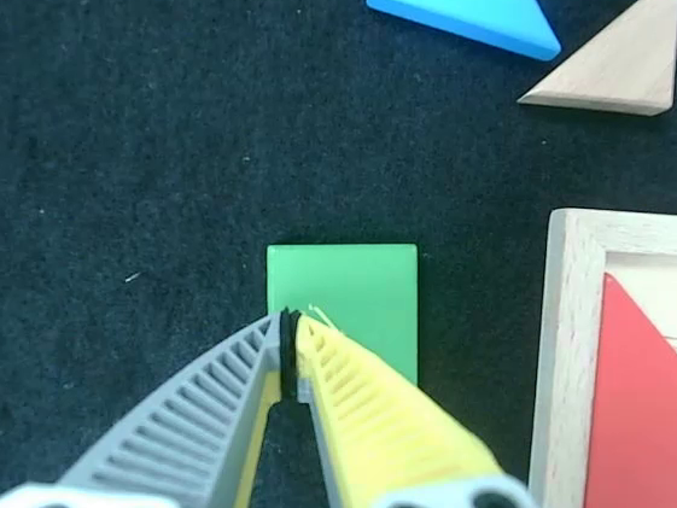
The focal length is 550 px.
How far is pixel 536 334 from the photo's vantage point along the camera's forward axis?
13.8cm

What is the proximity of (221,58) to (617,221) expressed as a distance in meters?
0.103

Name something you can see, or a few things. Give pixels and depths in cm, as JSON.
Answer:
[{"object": "flat green square", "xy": [359, 295], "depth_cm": 12.7}]

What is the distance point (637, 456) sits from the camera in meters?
0.134

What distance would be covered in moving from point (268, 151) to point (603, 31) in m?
0.083

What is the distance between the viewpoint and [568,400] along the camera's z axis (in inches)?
5.23

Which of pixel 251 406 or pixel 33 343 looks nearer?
pixel 251 406

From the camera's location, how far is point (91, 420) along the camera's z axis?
0.131 meters

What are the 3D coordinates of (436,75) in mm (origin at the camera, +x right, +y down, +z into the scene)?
(24, -43, 134)

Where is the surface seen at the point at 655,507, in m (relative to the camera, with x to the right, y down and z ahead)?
(0.075, 0.060, 0.135)

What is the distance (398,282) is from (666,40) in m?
0.084

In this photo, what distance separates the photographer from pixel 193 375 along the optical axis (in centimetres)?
10.3

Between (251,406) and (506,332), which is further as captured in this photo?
(506,332)

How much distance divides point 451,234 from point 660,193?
0.172ft

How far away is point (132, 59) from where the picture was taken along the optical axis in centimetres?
12.9

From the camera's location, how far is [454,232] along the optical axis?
13.6 cm

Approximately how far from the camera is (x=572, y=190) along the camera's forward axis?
137 millimetres

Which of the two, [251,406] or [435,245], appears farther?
[435,245]
